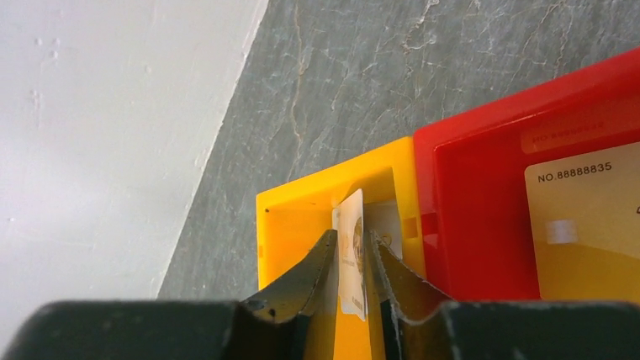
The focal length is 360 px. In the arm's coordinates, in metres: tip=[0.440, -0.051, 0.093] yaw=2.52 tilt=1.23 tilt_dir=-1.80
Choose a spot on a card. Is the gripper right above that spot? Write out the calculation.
Card: at (620, 198)
Spot straight below the gripper: (460, 242)
Gap right in the picture ≈ 0.083 m
Gap up in the picture ≈ 0.011 m
Picture right, in the arm's axes = (cos(yaw), sin(yaw)) = (cos(2.52), sin(2.52)) = (-0.813, 0.582)
Picture up, in the arm's axes = (-sin(yaw), cos(yaw)) = (-0.582, -0.813)
Move = gap right * picture right + gap up * picture up = 0.083 * (-0.813, 0.582) + 0.011 * (-0.582, -0.813) = (-0.074, 0.039) m
Goal = tip + move = (0.440, -0.051) + (-0.074, 0.039) = (0.366, -0.012) m
Length of the move = sqrt((-0.074)^2 + 0.039^2) = 0.084 m
Lined up (within 0.02 m)? 0.084 >= 0.02, so no
